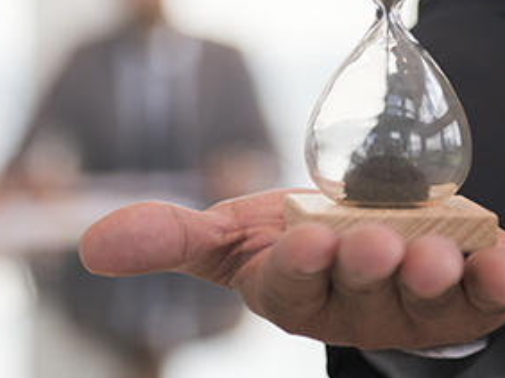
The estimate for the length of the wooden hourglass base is 3 inches.
